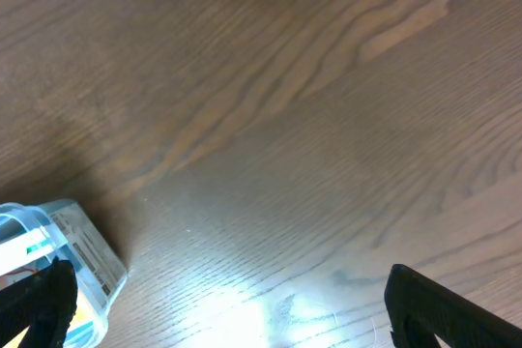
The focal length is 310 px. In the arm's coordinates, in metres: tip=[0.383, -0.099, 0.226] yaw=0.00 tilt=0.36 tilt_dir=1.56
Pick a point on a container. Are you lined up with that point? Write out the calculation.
Container: pixel (8, 245)
Spot straight below the gripper: (230, 191)
Gap right in the image ≈ -0.181 m
Gap up in the image ≈ -0.036 m
Image right, in the arm's axes = (cos(yaw), sin(yaw)) = (cos(0.00), sin(0.00)) = (1.000, 0.000)
Image up, in the arm's axes = (-sin(yaw), cos(yaw)) = (0.000, 1.000)
Move = gap right × image right + gap up × image up = -0.181 × (1.000, 0.000) + (-0.036) × (0.000, 1.000) = (-0.181, -0.036) m
Target = tip + move = (0.383, -0.099) + (-0.181, -0.036) = (0.202, -0.135) m
Length of the move = √((-0.181)² + (-0.036)²) = 0.185 m
Lined up (within 0.02 m)? 0.185 ≥ 0.02, so no
